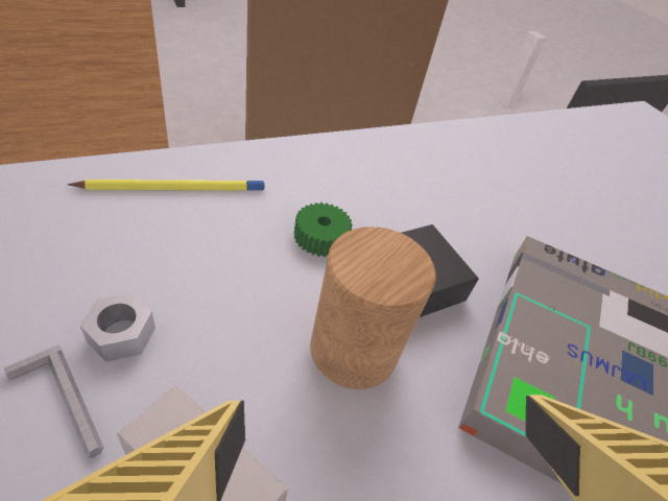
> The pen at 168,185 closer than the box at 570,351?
no
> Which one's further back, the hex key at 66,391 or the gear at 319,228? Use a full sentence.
Of the hex key at 66,391 and the gear at 319,228, the one farther from the camera is the gear.
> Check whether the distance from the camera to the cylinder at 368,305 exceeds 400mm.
no
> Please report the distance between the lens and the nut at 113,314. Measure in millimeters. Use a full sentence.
The depth of the nut at 113,314 is 271mm.
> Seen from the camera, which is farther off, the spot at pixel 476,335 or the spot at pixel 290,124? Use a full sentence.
Comparing how far the spot at pixel 476,335 and the spot at pixel 290,124 are from the camera, the farther is the spot at pixel 290,124.
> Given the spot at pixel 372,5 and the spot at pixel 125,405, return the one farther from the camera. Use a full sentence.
Looking at the spot at pixel 372,5 and the spot at pixel 125,405, the one further back is the spot at pixel 372,5.
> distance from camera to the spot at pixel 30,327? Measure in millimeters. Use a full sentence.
The spot at pixel 30,327 is at a depth of 267mm.
